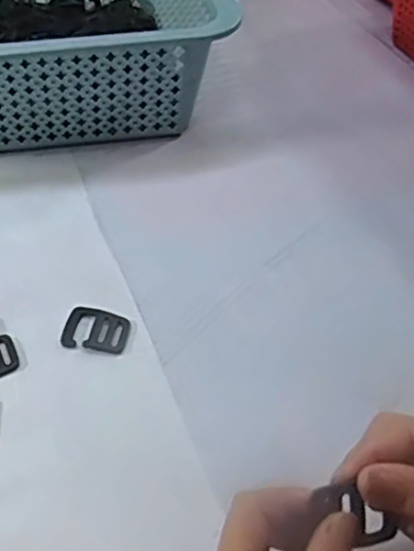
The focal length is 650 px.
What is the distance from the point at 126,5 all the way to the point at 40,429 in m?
0.495

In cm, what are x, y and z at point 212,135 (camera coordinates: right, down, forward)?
(0.4, -13.0, 60.0)

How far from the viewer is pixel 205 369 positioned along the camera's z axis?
42.8 cm

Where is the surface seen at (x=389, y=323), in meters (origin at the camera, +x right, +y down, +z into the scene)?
(0.122, 0.031, 0.469)

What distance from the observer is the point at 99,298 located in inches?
18.13

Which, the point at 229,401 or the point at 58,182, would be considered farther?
the point at 58,182

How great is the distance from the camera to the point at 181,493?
0.366m

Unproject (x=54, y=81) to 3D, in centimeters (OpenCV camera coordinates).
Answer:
(-12.3, -15.7, 50.7)

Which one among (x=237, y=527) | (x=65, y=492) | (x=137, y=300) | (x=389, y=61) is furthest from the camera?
(x=389, y=61)

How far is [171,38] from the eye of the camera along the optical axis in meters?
0.489

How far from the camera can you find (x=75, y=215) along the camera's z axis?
51.7cm

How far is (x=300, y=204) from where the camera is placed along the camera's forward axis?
527 millimetres

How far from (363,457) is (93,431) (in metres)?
0.156

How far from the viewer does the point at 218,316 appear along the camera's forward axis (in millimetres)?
457

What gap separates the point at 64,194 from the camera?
53.3 centimetres

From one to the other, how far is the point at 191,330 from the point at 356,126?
0.923 feet

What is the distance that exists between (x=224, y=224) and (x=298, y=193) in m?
0.068

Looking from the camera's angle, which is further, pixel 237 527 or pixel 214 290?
pixel 214 290

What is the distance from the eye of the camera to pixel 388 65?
2.247 ft

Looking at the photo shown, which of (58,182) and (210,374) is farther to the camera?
(58,182)

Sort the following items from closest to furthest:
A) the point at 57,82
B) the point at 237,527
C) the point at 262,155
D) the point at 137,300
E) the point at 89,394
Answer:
the point at 237,527
the point at 89,394
the point at 137,300
the point at 57,82
the point at 262,155

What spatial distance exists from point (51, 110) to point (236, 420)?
29.9 cm

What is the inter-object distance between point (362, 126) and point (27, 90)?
304 millimetres
